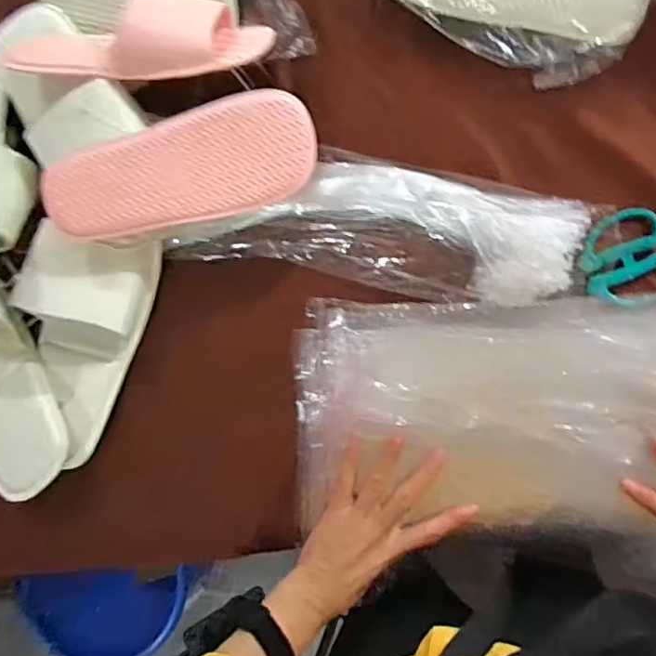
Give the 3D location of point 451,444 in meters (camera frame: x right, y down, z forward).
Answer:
(0.108, 0.099, 0.511)

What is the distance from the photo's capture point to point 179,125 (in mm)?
517

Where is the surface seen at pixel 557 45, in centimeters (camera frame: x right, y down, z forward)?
(21.1, -26.1, 49.8)

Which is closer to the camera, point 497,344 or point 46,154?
point 497,344

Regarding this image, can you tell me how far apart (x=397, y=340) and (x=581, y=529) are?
0.802 feet

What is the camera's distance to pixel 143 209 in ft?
1.753

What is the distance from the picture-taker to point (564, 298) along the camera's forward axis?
0.502 metres

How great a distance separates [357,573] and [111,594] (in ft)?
2.088

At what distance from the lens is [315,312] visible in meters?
0.570

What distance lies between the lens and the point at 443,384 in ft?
1.673

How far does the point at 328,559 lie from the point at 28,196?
43.2cm

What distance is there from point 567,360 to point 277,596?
30.6cm

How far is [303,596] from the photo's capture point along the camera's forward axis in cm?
51.8

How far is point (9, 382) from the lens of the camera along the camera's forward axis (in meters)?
0.587

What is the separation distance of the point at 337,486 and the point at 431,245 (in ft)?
0.762

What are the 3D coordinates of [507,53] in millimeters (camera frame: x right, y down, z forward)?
(167, -255, 507)

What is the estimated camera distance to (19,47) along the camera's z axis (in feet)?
1.919

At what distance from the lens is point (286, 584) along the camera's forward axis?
1.700ft

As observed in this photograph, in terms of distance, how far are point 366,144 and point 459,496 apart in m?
0.336
